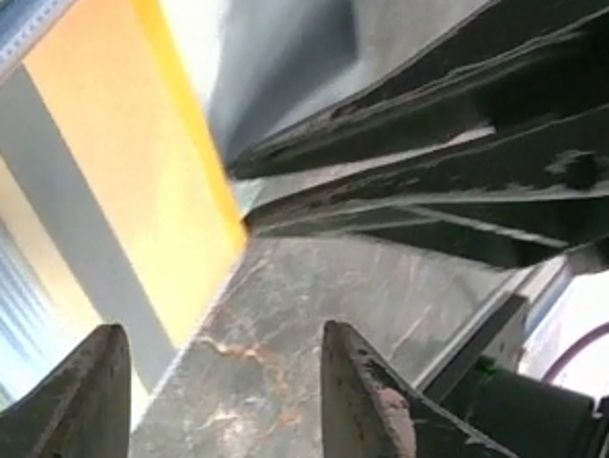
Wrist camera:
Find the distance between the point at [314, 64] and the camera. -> 243 millimetres
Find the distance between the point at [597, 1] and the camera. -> 187 millimetres
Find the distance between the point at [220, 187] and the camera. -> 206 millimetres
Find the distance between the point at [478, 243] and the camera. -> 241 millimetres
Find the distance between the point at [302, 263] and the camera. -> 282 millimetres
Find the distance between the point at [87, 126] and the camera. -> 163 millimetres
